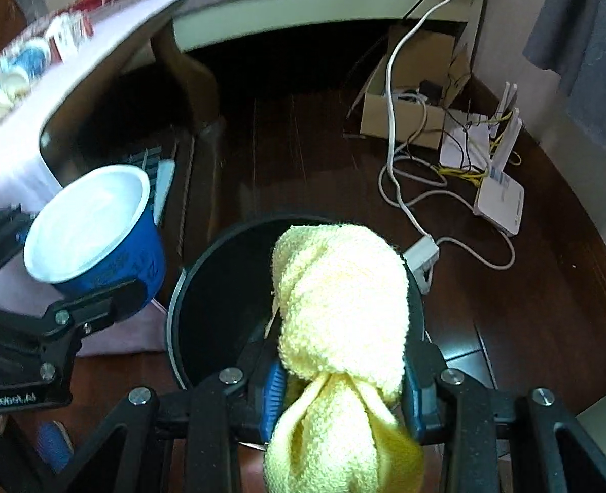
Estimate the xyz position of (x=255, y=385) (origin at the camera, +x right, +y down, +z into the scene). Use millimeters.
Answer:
(-13, 37, 77)

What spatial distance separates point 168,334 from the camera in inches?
10.65

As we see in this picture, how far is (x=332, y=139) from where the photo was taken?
74.8 cm

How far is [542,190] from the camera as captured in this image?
1.847 ft

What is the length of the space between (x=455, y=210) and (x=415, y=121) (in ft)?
0.751

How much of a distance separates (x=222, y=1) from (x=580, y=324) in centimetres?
102.4

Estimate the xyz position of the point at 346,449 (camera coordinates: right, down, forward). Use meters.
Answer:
(0.009, 0.050, 0.064)

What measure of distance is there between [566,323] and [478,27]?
81.0 centimetres

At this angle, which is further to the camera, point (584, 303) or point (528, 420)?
point (584, 303)

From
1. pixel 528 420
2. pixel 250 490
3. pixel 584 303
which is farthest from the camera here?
pixel 584 303

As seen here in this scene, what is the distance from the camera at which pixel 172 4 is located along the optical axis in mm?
356

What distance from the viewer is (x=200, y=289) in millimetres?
325

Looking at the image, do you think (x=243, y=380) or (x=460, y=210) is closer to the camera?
(x=243, y=380)

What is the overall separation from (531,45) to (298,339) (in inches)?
21.55

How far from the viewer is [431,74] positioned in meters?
0.741

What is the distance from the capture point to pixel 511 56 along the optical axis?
21.60 inches

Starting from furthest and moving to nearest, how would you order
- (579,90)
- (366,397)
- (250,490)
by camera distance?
(250,490) > (579,90) > (366,397)

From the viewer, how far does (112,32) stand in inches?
11.15

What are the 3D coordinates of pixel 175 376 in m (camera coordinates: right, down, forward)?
(-0.118, 0.117, 0.249)

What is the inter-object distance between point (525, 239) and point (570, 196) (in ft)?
0.515

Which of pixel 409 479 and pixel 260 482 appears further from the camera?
pixel 260 482

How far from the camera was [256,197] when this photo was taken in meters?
0.677

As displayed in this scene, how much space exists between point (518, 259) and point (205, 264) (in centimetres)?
56.2
